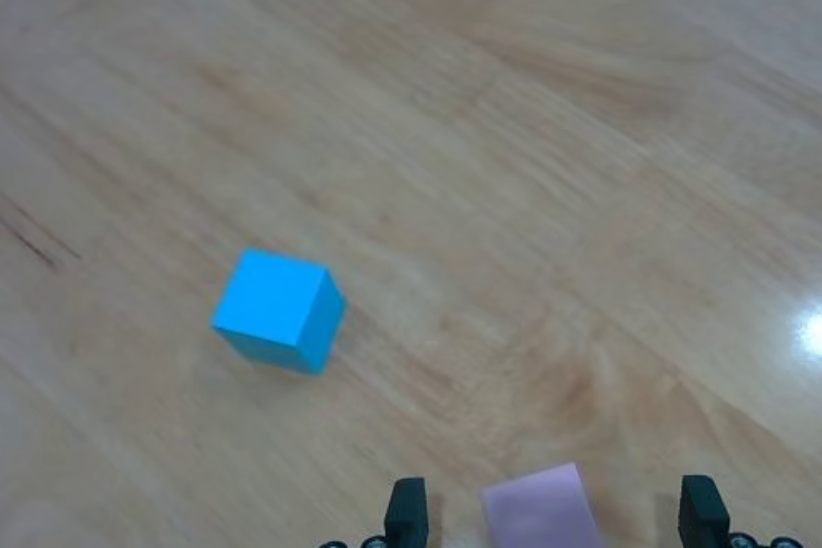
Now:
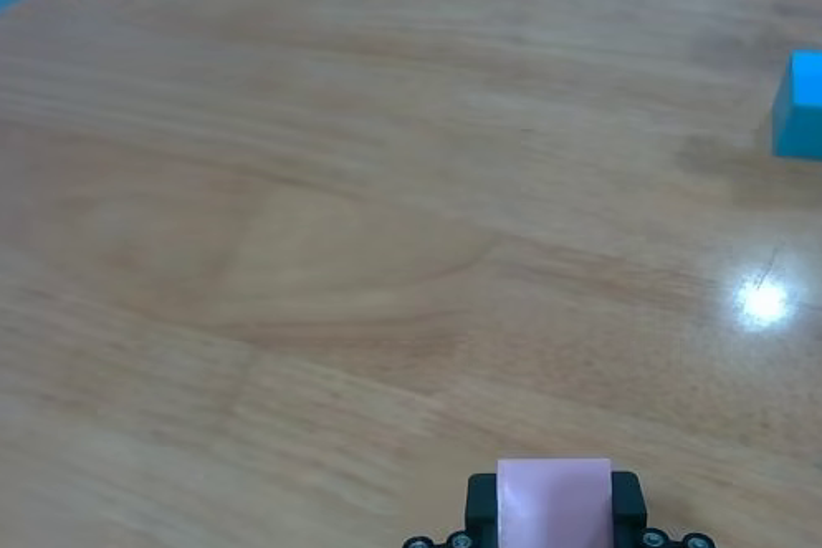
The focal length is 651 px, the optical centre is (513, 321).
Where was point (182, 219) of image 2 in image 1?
out of view
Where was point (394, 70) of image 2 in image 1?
out of view
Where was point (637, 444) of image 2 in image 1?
[804, 234]
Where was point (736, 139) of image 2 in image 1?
out of view
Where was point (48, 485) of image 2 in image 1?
[318, 106]
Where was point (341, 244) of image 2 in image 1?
[596, 10]
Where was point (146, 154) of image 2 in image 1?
out of view
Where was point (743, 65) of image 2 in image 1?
out of view
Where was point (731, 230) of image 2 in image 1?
out of view
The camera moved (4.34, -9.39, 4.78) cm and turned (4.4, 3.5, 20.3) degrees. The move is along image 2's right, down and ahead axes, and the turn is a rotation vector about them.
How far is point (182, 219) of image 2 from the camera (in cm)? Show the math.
In image 1: out of view, so can't triangulate
Depth ≈ 28.5 cm
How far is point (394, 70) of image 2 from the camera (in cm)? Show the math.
In image 1: out of view, so can't triangulate
Depth ≈ 31.8 cm
